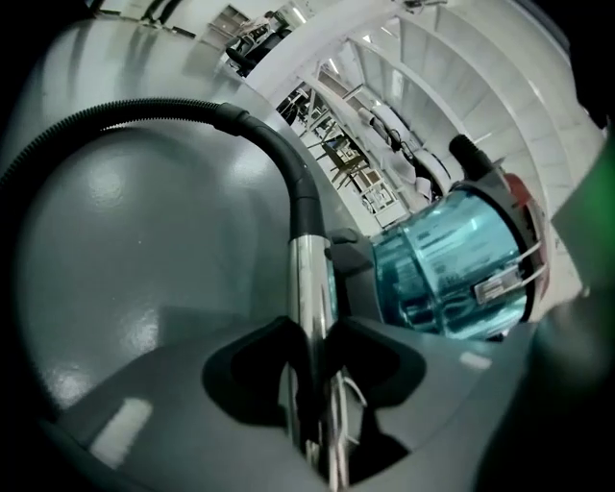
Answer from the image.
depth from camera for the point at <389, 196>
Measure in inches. 195.4 in.
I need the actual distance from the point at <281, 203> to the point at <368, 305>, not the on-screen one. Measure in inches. 9.6 in.
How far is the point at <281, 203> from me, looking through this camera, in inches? 11.2 in.
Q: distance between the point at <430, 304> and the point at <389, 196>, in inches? 232.7 in.
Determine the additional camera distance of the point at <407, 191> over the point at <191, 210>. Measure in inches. 17.2 in.
